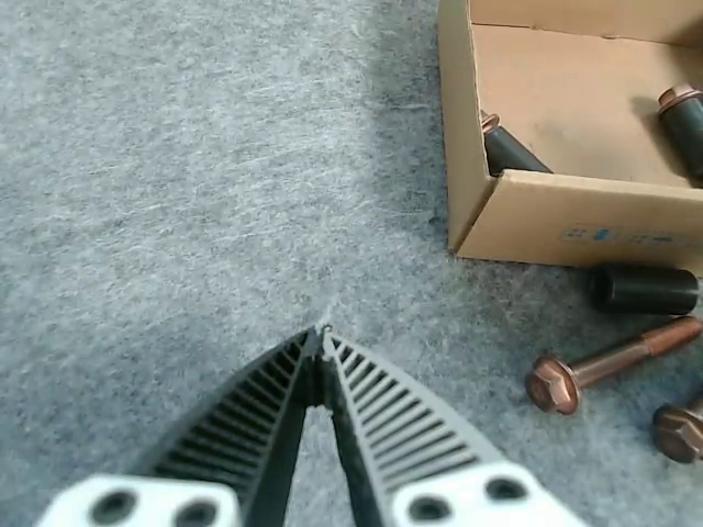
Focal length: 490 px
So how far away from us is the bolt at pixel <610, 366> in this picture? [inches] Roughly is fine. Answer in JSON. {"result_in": 7}
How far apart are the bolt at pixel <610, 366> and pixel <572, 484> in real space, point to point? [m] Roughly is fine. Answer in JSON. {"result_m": 0.04}
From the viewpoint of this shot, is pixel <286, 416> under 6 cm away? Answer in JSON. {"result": false}
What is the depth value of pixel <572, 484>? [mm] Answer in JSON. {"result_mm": 165}
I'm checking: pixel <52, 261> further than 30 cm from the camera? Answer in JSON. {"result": false}
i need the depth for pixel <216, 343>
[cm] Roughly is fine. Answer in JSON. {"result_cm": 18}
